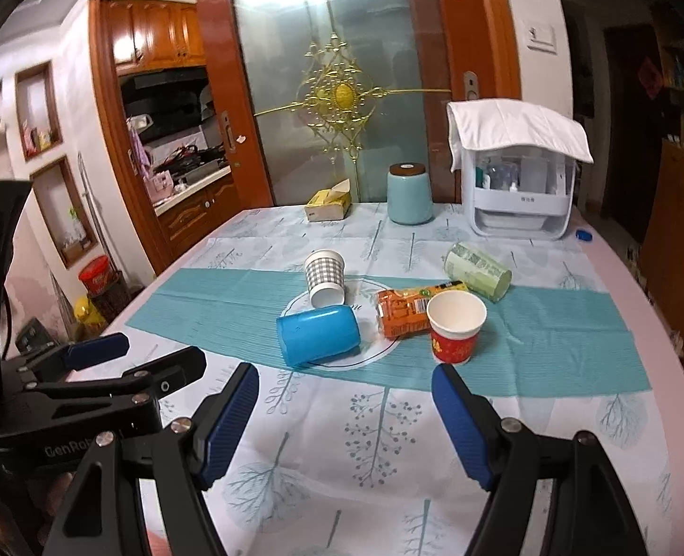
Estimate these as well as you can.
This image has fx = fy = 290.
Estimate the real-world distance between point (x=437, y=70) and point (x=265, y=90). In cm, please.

about 50.6 cm

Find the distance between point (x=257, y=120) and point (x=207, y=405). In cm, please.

about 92.2 cm

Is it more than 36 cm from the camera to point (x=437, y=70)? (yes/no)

yes

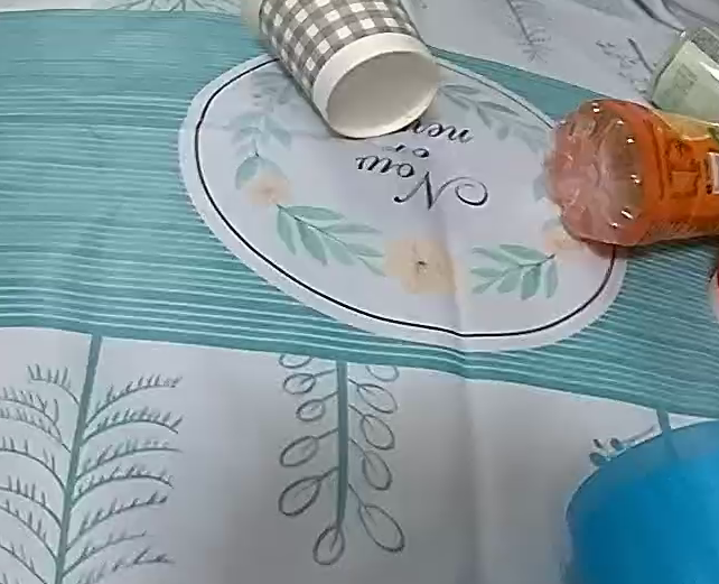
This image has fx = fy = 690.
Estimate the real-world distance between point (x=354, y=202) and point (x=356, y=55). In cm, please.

about 6.0 cm

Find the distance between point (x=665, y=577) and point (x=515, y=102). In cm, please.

about 27.7 cm

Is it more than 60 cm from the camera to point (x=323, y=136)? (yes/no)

no

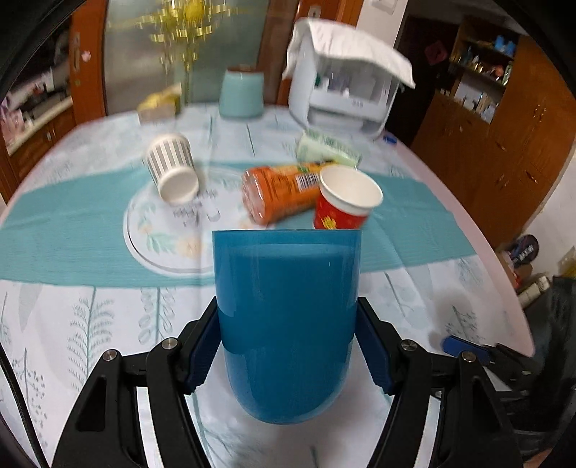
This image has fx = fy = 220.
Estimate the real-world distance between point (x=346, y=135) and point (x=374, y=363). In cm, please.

about 58.2 cm

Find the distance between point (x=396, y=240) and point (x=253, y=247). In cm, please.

about 27.5 cm

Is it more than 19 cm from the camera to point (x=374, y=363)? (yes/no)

no

